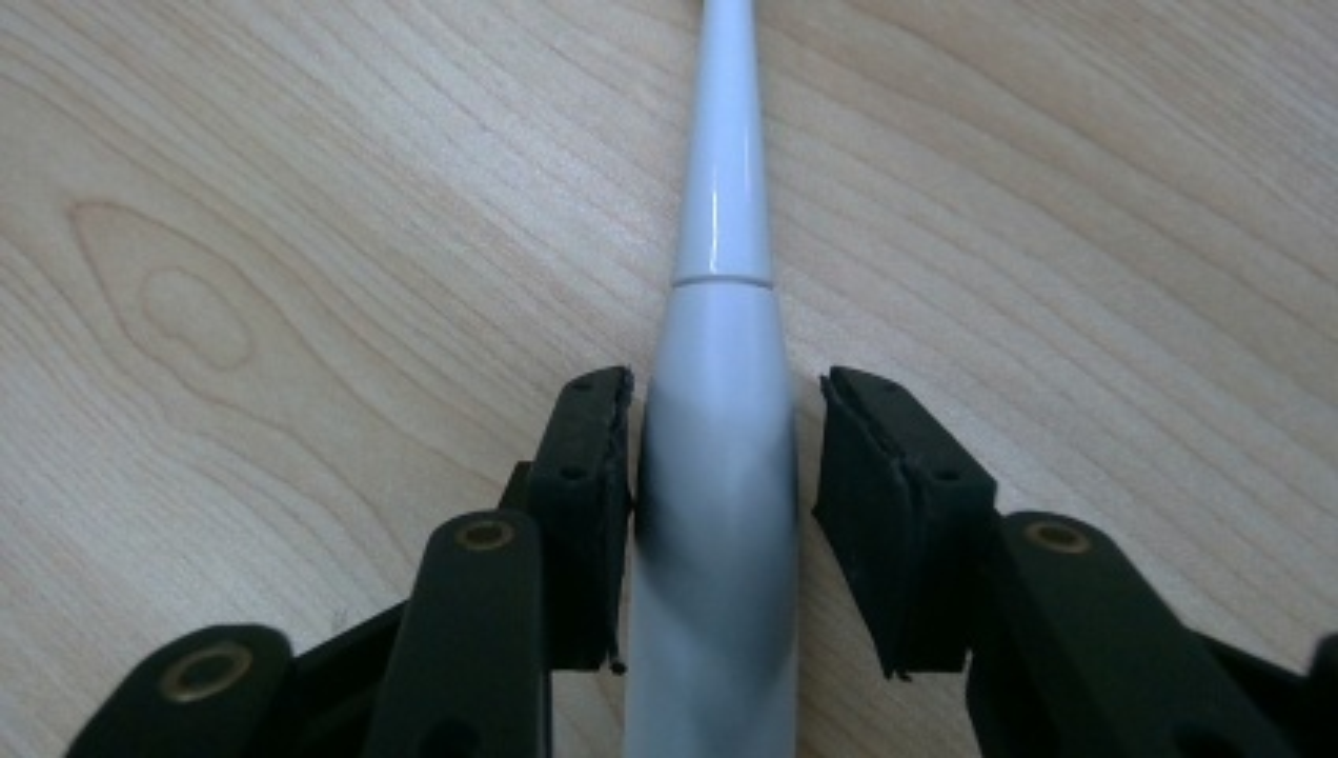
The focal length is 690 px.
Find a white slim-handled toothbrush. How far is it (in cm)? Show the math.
Pixel: (711, 563)
Edge pixels: (654, 379), (787, 379)
Apparent size = 787 − 654 = 133 px
Actual size ≈ 1.7 cm
Distance from the camera = focal length × actual size ÷ apparent size = 690 × 1.7 ÷ 133 = 8.8 cm
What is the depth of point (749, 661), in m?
0.083
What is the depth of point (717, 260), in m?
0.090
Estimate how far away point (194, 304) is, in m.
0.122
